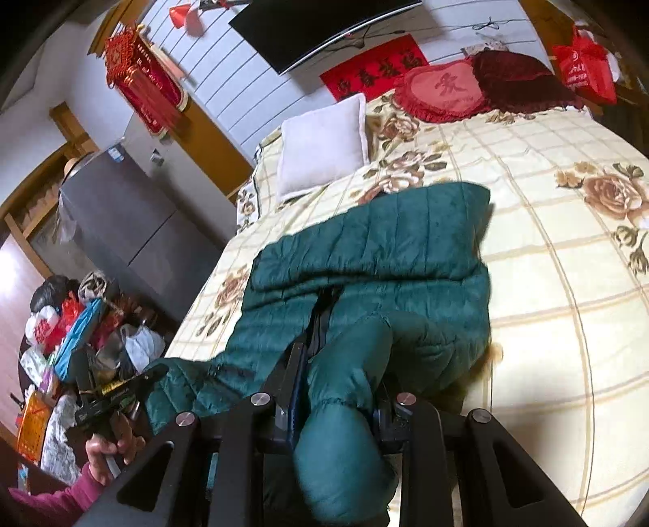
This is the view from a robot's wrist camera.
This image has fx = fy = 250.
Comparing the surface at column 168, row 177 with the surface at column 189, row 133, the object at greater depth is the surface at column 168, row 177.
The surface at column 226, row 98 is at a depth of 1.014 m.
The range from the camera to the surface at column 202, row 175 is 1.462 m.
